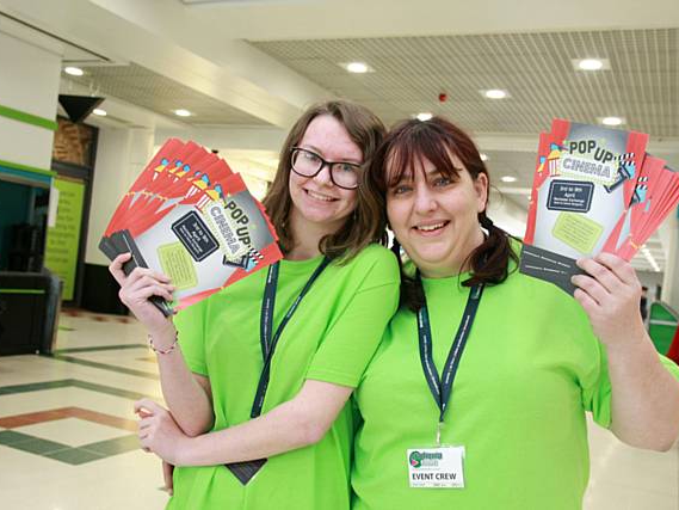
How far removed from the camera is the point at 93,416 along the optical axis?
19.2ft

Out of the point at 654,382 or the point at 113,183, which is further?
the point at 113,183

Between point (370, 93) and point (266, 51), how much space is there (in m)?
1.76

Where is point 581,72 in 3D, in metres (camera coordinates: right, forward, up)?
(2.75, 8.25, 2.08)

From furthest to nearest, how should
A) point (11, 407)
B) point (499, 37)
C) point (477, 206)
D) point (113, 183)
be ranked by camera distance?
point (113, 183) > point (499, 37) > point (11, 407) > point (477, 206)

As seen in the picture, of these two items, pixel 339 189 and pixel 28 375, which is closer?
pixel 339 189

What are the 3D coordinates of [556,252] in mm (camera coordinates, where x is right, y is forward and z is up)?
(374, 1248, 4)

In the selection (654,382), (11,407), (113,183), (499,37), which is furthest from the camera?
(113,183)

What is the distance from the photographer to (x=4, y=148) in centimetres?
835

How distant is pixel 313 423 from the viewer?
1336 mm

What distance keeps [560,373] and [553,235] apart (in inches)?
10.3

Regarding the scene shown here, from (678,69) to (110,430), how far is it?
6.74m

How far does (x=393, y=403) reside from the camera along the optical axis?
1374 millimetres

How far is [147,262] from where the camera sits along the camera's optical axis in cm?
137

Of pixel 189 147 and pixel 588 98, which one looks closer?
pixel 189 147

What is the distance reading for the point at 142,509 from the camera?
12.7 feet

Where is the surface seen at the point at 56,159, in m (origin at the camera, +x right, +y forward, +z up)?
(-5.66, 14.59, 1.91)

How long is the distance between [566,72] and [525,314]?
25.0ft

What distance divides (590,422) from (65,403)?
5442 millimetres

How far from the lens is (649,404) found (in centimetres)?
127

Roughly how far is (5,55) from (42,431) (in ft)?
16.2

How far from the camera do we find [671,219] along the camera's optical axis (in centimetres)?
1259

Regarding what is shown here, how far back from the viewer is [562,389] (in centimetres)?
132
